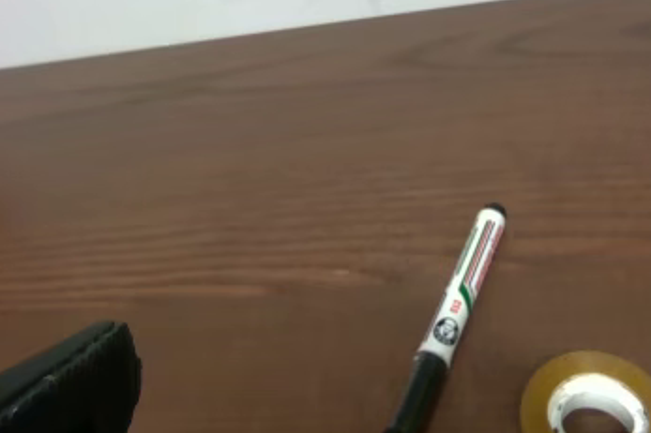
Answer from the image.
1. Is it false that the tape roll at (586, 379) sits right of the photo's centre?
No
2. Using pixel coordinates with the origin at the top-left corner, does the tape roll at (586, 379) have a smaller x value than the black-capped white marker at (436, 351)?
No
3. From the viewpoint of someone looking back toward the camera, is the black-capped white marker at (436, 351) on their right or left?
Left
